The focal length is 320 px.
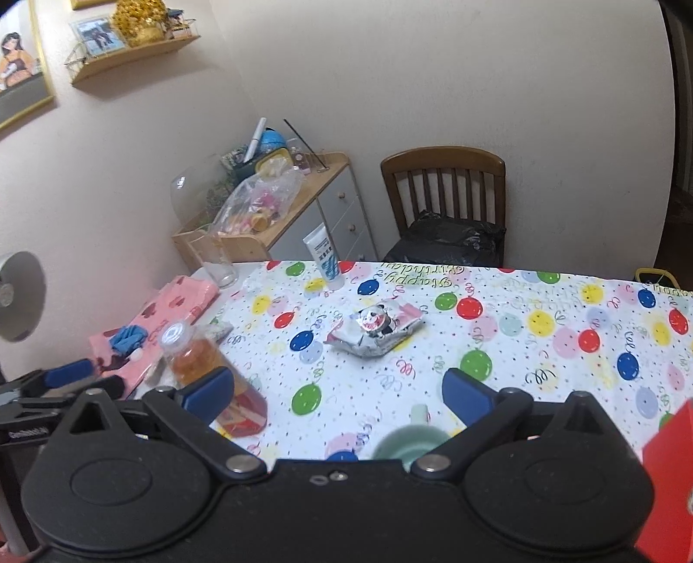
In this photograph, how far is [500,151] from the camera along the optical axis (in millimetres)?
917

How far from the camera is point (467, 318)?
45.2 centimetres

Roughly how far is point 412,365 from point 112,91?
1.031 meters

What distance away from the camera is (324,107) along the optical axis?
104.2 cm

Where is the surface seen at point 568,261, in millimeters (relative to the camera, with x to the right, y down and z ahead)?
(911, -136, 1053)

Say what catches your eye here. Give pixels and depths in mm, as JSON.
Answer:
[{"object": "glazed green mug", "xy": [407, 446], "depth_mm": 290}, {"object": "crumpled blue cloth", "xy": [128, 337], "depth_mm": 643}, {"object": "table", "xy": [563, 302], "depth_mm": 408}, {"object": "crinkly foil wrapper", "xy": [375, 331], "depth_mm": 458}, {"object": "pink patterned fabric", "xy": [182, 299], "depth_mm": 720}, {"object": "orange drink bottle", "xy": [203, 359], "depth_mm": 331}]

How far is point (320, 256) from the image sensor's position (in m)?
0.552

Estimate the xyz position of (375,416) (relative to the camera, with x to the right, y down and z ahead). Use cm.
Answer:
(4.3, 15.0, 38.2)

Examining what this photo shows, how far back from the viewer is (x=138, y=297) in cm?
79.9

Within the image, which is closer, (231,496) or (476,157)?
(231,496)

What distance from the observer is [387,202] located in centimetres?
123.0

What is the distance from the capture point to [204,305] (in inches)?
26.57

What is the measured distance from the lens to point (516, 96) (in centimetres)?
76.4

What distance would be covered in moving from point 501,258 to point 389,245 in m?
0.492

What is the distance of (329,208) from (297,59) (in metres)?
0.589

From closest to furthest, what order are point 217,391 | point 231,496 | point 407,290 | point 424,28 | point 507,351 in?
point 231,496
point 217,391
point 507,351
point 407,290
point 424,28

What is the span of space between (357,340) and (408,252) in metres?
0.696

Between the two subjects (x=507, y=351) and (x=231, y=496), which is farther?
(x=507, y=351)
